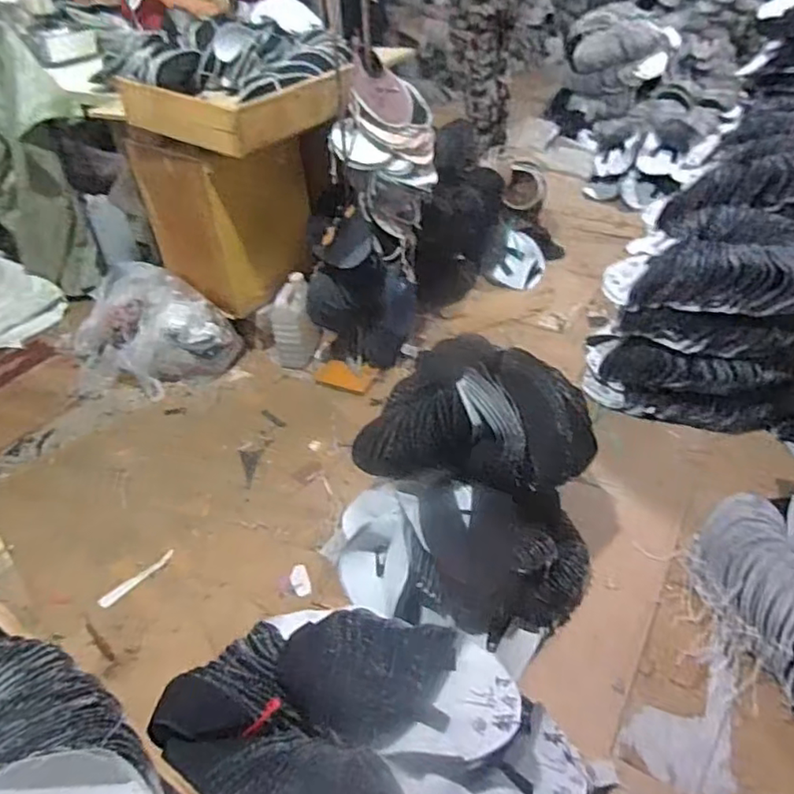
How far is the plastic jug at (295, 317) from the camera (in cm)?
187.2
